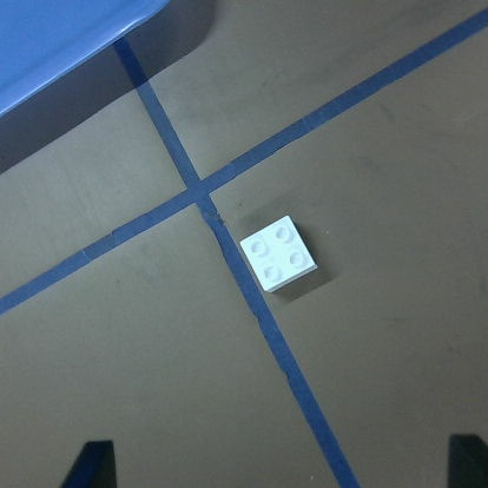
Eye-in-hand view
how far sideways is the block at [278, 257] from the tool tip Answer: right 1.0 cm
